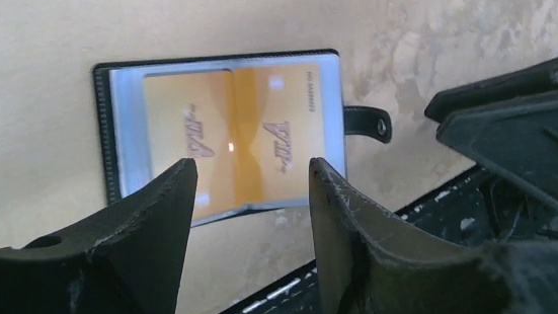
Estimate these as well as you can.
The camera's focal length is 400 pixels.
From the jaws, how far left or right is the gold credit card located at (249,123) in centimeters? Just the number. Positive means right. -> -0.6
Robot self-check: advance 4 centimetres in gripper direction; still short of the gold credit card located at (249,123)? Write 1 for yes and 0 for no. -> 1
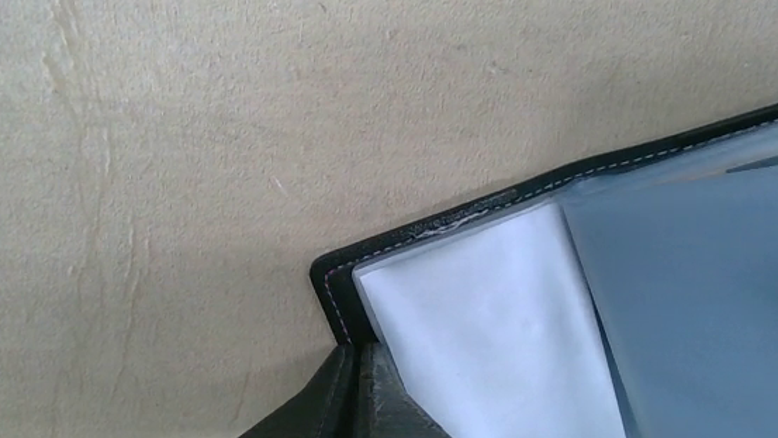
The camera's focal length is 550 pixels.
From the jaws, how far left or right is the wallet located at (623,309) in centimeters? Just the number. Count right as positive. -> +6.8
